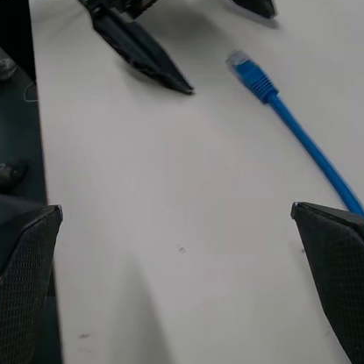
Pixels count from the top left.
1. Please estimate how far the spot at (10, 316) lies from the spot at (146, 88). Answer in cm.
18.8 cm
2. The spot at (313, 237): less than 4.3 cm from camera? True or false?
false
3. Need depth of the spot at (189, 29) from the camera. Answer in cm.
25.7 cm
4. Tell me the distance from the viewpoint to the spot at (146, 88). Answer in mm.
228 mm
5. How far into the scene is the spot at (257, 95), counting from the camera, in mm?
210 mm
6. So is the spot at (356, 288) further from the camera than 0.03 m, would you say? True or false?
true
